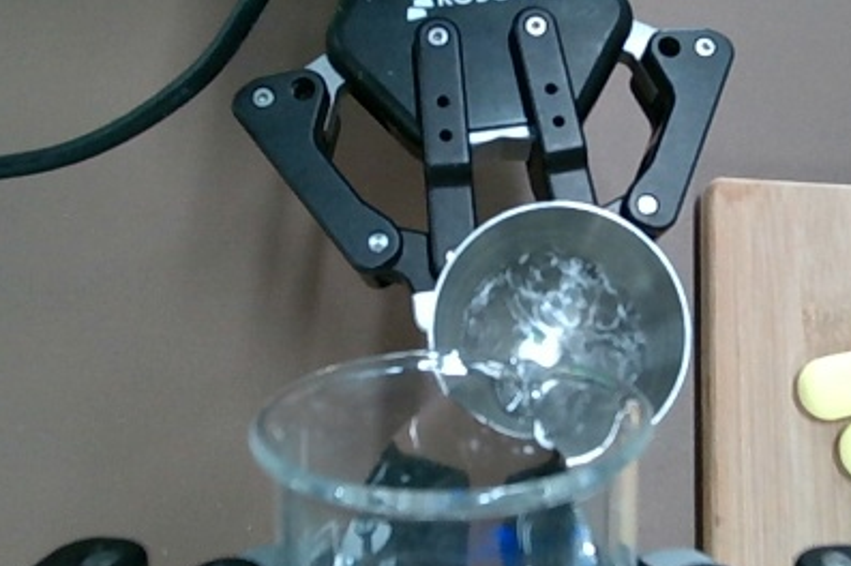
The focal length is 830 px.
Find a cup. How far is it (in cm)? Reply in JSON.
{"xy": [457, 560], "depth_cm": 10.5}
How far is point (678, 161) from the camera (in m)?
0.203
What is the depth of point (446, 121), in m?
0.192
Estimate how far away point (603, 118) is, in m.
0.353
